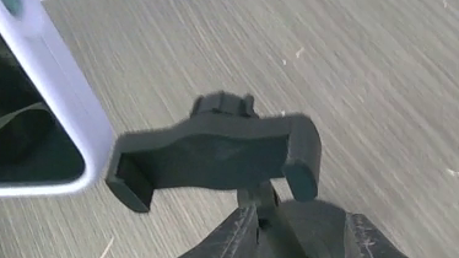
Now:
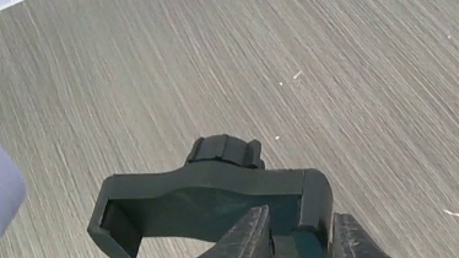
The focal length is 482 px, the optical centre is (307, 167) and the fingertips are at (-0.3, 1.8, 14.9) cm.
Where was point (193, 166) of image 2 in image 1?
[194, 119]
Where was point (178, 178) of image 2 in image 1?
[181, 130]
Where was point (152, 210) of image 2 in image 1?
[161, 163]
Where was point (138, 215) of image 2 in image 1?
[149, 168]
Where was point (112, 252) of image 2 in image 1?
[127, 200]
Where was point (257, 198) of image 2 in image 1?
[250, 142]
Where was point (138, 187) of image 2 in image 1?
[146, 140]
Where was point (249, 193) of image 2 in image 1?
[244, 137]
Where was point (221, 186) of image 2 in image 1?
[219, 132]
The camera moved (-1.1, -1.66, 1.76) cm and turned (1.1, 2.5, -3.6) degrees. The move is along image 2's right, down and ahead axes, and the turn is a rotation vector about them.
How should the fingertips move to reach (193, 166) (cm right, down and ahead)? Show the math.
Same point in image 1: (194, 119)
Lens distortion: small
Corrected for the turn = (194, 119) rotated by (-1.1, -2.5, 3.6) degrees = (175, 120)
Disparity in y = 120 - 166 = -46 px
Pixels from centre = 120 - 167 = -47 px
Depth = (focal length × move down - pixels from centre × move ahead) / disparity = (482 × (-1.66) - (-47) × 1.76) / (-46) = (-800.12 - (-82.72)) / (-46) = -717.4 / (-46) = 15.6 cm
Right of the camera = (x - centre x) × depth / focal length = (193 - 307) × 15.6 / 482 = -3.7 cm
Down from the camera = (y - centre y) × depth / focal length = (166 - 167) × 15.6 / 482 = 0.0 cm
From the fingertips = (right, down, depth) - fingertips = (-3.7, 0.0, 15.6) - (-0.3, 1.8, 14.9) = (-3.4, -1.8, 0.7) cm
If I closed now, would that point be between the fingertips? no
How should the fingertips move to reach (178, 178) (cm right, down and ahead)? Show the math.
Same point in image 1: (181, 130)
Lens distortion: small
Corrected for the turn = (181, 130) rotated by (-1.1, -2.5, 3.6) degrees = (161, 130)
Disparity in y = 130 - 178 = -48 px
Pixels from centre = 130 - 167 = -37 px
Depth = (focal length × move down - pixels from centre × move ahead) / disparity = (482 × (-1.66) - (-37) × 1.76) / (-48) = (-800.12 - (-65.12)) / (-48) = -735 / (-48) = 15.3 cm
Right of the camera = (x - centre x) × depth / focal length = (178 - 307) × 15.3 / 482 = -4.1 cm
Down from the camera = (y - centre y) × depth / focal length = (178 - 167) × 15.3 / 482 = 0.3 cm
From the fingertips = (right, down, depth) - fingertips = (-4.1, 0.3, 15.3) - (-0.3, 1.8, 14.9) = (-3.8, -1.5, 0.4) cm
If I closed now, would that point be between the fingertips? maybe
